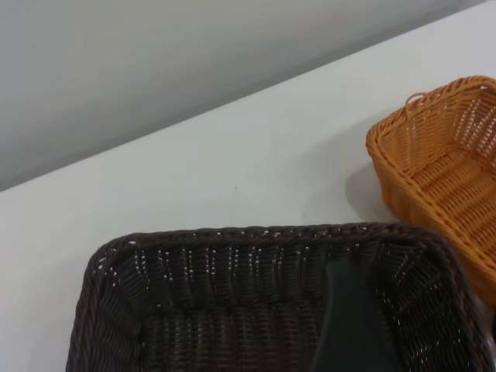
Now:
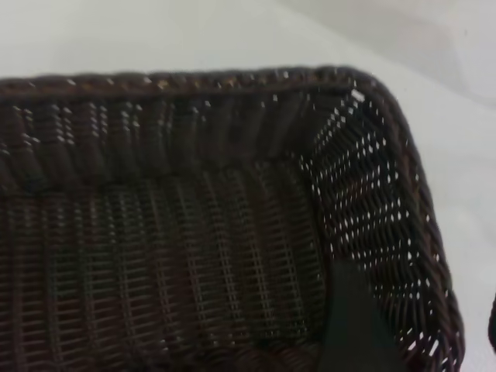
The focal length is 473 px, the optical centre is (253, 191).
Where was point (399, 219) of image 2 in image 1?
[459, 345]
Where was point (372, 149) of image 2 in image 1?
[437, 288]
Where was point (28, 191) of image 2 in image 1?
[179, 308]
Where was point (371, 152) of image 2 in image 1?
[437, 290]
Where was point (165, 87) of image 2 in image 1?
[278, 236]
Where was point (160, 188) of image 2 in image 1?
[271, 312]
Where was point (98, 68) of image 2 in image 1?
[232, 222]
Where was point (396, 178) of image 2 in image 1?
[455, 311]
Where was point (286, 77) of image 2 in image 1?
[364, 229]
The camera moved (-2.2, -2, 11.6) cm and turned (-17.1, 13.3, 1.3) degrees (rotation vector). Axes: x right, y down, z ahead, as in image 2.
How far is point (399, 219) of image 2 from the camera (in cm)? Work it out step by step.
Match in image 1: (459, 345)
Lens distortion: small
Without the rotation = (459, 345) rotated by (17.1, -13.3, -1.3) degrees = (333, 190)
Shift in x = 333 − 399 = -66 px
Pixels from centre = 333 − 253 = 80 px
Depth = (focal length × move right − pixels from centre × move ahead) / shift = (473 × (-2.2) − 80 × 11.6) / (-66) = (-1040.6 − 928) / (-66) = -1968.6 / (-66) = 29.8 cm
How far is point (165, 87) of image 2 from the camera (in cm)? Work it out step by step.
Match in image 1: (278, 236)
Lens distortion: small
Without the rotation = (278, 236) rotated by (17.1, -13.3, -1.3) degrees = (165, 93)
Shift in y = 93 − 87 = 6 px, too small to triangulate
Depth ≈ 27.1 cm
